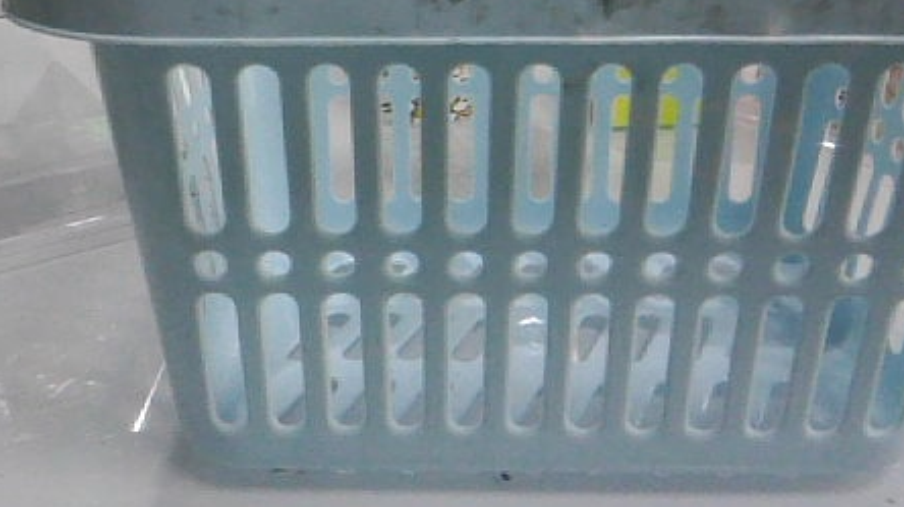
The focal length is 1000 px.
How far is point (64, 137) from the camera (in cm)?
63.6
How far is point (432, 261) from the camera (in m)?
0.30
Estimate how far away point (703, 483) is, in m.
0.34
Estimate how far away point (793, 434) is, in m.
0.33
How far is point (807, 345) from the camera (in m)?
0.31
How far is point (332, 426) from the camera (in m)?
0.33
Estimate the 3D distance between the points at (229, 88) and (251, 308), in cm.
7.2
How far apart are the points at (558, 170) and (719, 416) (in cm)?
10.5
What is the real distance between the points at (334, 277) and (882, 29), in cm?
16.4
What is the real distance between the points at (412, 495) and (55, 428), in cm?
13.8
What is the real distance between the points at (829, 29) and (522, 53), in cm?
7.6
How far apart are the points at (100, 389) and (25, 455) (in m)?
0.04
